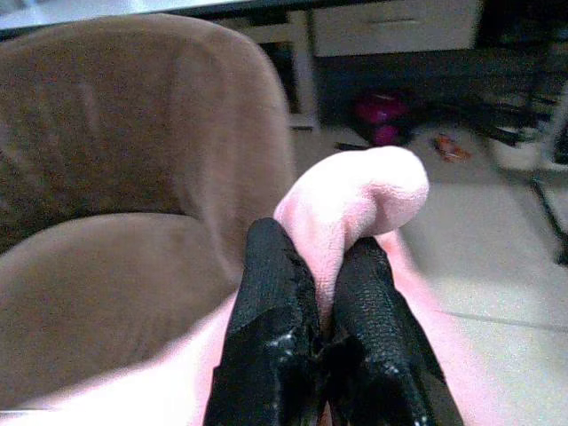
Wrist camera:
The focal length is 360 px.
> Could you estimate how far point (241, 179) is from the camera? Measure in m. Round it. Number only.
0.48
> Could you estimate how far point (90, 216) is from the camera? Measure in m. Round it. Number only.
0.82
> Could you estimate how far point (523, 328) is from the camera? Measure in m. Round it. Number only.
0.86
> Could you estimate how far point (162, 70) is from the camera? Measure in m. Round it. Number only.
0.64
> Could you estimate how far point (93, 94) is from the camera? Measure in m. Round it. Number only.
0.70
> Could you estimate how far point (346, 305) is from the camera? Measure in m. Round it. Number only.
0.06
